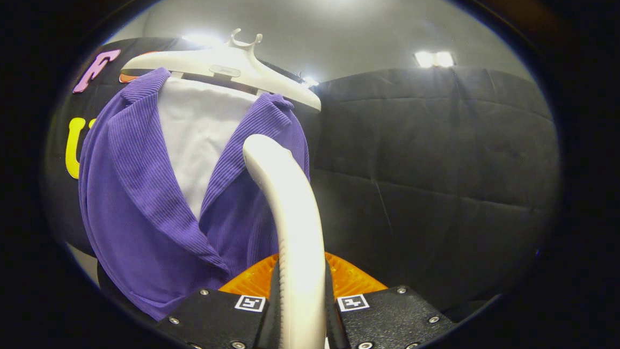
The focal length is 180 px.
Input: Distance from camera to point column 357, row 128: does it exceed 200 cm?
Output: No
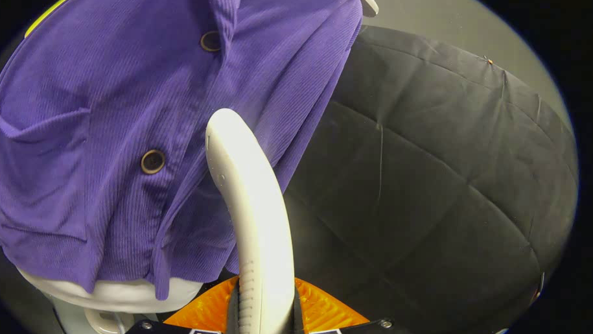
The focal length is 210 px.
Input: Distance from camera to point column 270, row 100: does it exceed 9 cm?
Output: Yes
